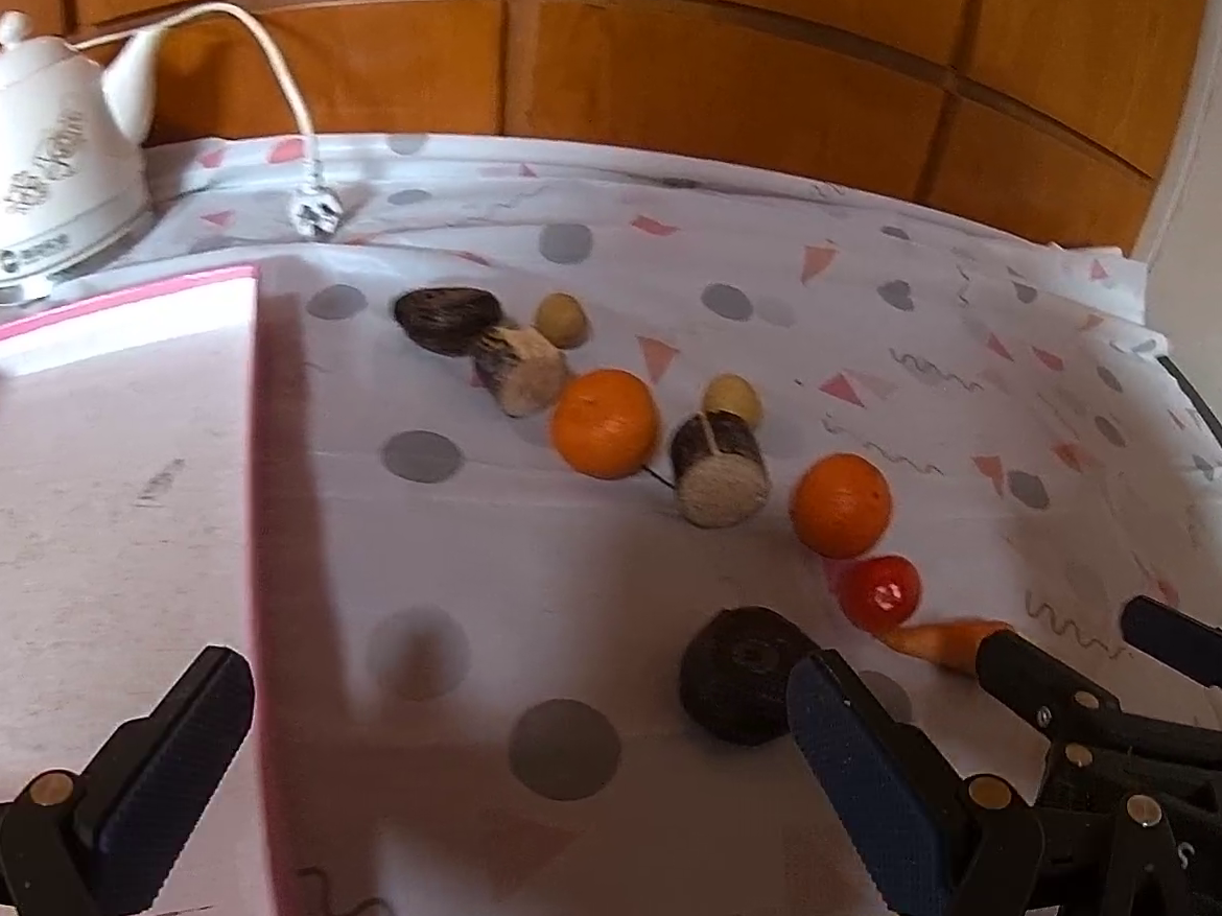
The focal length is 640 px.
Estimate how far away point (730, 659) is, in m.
0.164
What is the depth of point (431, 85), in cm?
43.0
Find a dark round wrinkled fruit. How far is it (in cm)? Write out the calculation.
Location: (440, 320)
Edges: (396, 321), (499, 321)
Span in pixels = 499 - 396 = 103 px
Real span ~ 4.5 cm
Distance from the camera = focal length * real span / span in pixels = 640 * 4.5 / 103 = 28.0 cm
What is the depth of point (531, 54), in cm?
42.1
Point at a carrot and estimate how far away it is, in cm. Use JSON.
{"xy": [950, 646], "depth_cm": 18.1}
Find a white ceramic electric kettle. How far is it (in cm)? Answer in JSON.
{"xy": [40, 184], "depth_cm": 28.9}
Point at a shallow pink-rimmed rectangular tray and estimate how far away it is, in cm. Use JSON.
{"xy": [51, 542], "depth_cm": 19.4}
